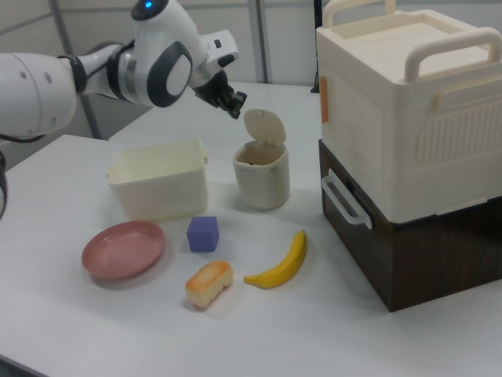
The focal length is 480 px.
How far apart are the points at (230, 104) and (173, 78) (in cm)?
24.7
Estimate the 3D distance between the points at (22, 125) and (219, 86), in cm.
43.6
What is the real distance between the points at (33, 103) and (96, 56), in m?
0.261
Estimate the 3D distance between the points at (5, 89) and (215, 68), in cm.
41.8
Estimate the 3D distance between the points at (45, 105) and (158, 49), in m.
0.245
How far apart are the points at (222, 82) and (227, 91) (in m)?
0.028
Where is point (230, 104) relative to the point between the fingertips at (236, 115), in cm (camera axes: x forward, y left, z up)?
-6.1, 1.2, 1.3
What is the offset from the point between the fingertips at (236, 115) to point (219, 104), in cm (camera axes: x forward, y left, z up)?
-6.0, 3.6, 1.4
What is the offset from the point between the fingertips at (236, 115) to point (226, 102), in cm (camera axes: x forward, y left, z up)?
-7.7, 1.9, 1.5
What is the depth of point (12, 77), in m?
0.571
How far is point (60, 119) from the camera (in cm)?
63.1
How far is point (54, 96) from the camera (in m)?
0.608
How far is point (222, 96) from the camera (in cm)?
98.9
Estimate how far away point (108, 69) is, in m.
0.816
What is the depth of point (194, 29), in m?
0.833
